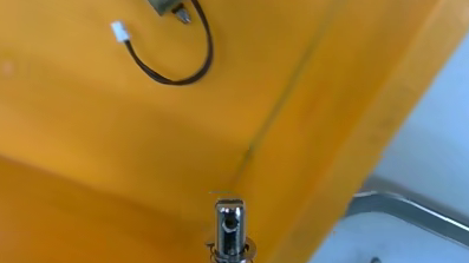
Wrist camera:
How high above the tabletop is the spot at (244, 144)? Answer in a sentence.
Its height is 0.0 cm.

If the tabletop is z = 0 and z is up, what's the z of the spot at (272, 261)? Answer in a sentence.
Its height is 6.5 cm.

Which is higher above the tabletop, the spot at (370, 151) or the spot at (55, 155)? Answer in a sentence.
It's the spot at (370, 151).

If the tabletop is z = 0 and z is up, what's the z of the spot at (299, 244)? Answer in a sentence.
Its height is 6.6 cm.

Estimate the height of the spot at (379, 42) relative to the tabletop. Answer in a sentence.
Its height is 5.1 cm.

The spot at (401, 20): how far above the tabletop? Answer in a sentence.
Its height is 5.6 cm.

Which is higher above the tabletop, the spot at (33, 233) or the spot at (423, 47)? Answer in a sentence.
The spot at (423, 47) is higher.

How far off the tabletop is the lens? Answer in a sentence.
It's 21.2 cm up.

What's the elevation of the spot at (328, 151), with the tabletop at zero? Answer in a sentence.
Its height is 6.1 cm.

